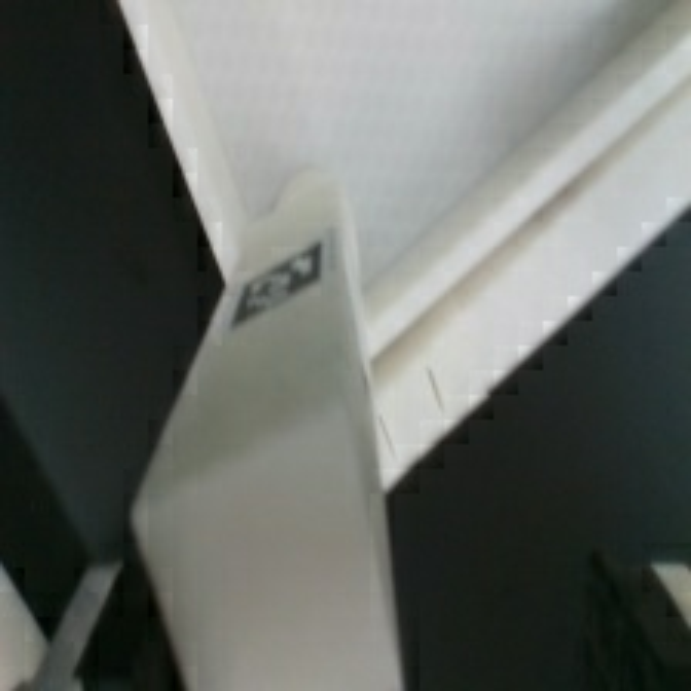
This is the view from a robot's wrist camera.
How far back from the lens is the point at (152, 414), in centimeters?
about 20.3 centimeters

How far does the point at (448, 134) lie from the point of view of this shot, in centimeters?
about 18.1 centimeters

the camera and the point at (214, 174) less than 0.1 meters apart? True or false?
false

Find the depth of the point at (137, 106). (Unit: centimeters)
about 17.8 centimeters

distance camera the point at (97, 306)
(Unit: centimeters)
about 19.3 centimeters

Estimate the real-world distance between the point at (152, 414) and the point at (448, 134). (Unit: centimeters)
about 13.5 centimeters

